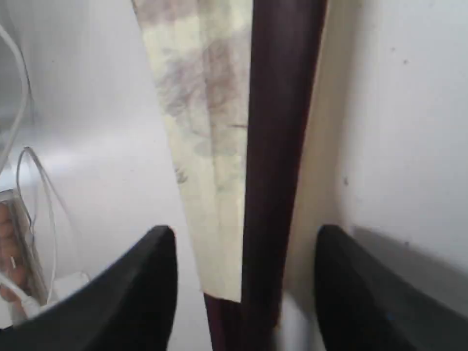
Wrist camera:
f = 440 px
Please report the distance between the fingertips and the dark outer rib at (278, 122). No need to be exact. Write numbers in words.
=> Four centimetres
Before approaching the cream leaf at (205, 122), how far must I move horizontally and vertically to be lined up? No need to be exact. Write numbers in words.
=> Left by one centimetre and up by three centimetres
